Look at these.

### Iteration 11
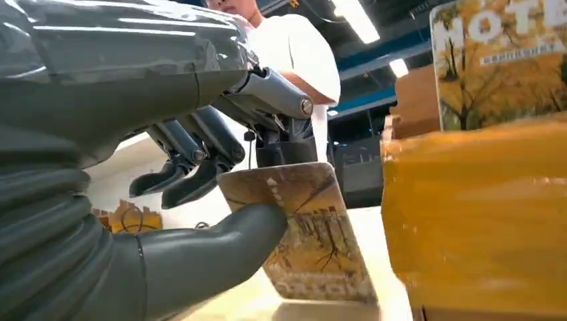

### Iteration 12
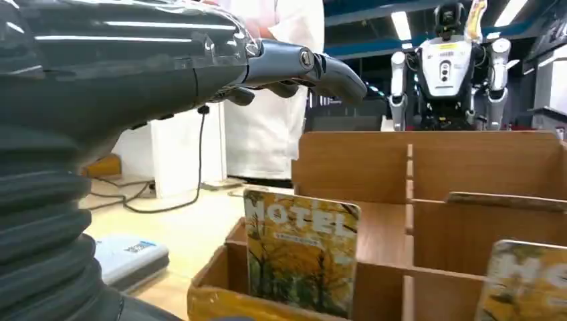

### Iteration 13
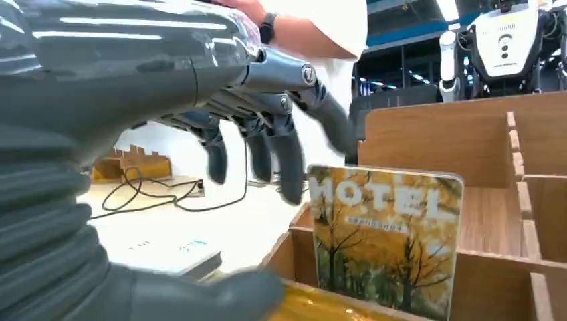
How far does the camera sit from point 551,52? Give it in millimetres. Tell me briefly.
It's 1705 mm away.
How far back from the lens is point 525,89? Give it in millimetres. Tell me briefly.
Somewhere near 1725 mm.
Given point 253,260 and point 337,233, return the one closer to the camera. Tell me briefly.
Point 337,233 is nearer the lens.
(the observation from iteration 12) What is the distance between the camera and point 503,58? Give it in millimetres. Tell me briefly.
Point 503,58 sits about 1814 mm away.
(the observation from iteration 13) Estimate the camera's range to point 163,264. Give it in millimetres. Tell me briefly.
I'd say 222 mm.
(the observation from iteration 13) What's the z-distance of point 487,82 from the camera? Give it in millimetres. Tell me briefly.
Around 1772 mm.
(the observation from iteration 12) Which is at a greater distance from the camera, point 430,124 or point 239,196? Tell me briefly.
The more distant is point 430,124.
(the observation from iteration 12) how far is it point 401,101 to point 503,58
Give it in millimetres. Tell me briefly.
Around 644 mm.
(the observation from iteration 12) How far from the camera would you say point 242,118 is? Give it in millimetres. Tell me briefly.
It's about 747 mm away.
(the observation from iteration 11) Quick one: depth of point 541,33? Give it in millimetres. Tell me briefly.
It's roughly 91 mm from the lens.
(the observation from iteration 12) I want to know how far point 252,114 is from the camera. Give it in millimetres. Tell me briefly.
Roughly 738 mm.
